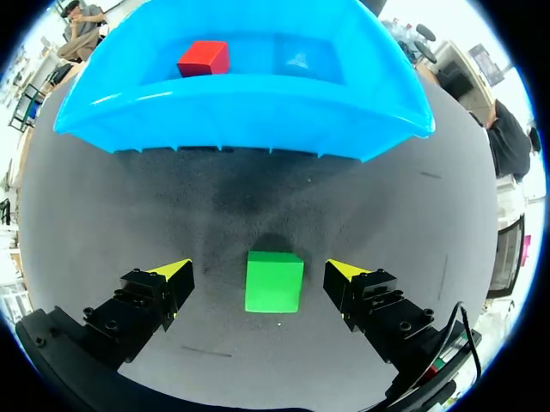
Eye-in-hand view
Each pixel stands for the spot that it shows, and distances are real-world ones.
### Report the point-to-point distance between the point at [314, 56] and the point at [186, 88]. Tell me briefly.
Roughly 151mm.

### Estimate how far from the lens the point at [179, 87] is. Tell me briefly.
Estimated at 50mm.

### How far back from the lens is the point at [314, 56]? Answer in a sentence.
The point at [314, 56] sits about 132mm away.

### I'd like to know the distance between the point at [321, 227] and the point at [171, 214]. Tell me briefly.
Around 103mm, point to point.

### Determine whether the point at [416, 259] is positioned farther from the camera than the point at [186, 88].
Yes

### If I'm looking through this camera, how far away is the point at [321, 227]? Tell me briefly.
Close to 117mm.

